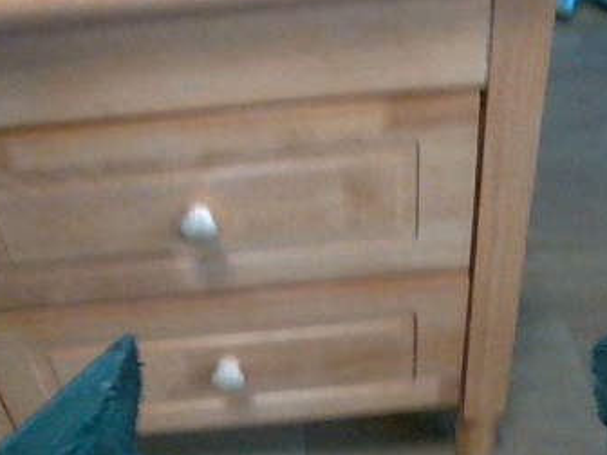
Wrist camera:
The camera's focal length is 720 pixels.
| the drawer at column 172, row 199–the spot at pixel column 398, row 352 distance (inches) | 8.8 |
